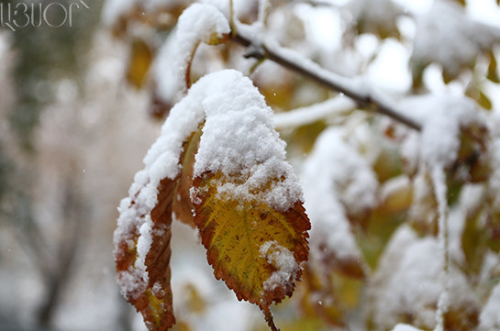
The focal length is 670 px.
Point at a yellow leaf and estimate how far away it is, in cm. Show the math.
Position in the image: (250, 242)
Edge pixels: (199, 176), (291, 293)
Size in pixels = √((291 - 199)² + (293 - 176)²) = 149 px
Real size ≈ 4.5 cm
Depth = focal length × real size / size in pixels = 670 × 4.5 / 149 = 20.2 cm
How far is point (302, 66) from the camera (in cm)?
30.2
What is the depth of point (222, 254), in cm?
20.6
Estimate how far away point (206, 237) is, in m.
0.20
